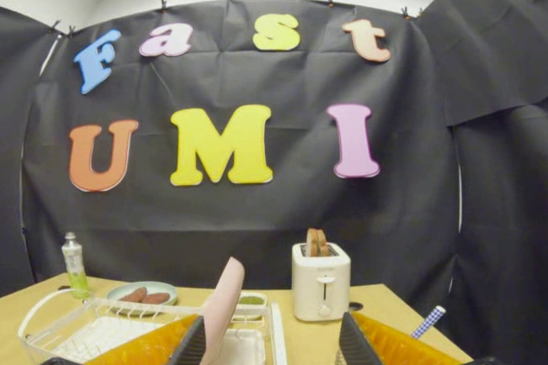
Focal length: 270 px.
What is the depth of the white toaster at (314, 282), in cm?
58.7
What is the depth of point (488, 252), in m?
0.705
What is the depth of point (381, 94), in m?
0.883
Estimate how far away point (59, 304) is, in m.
0.510
